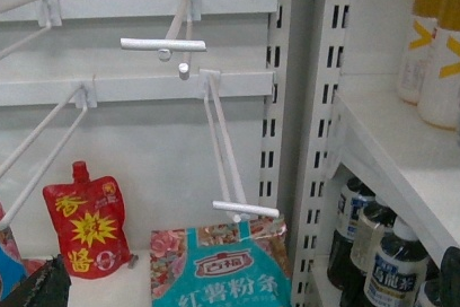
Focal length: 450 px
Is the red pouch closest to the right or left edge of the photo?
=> left
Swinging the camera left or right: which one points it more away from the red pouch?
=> right
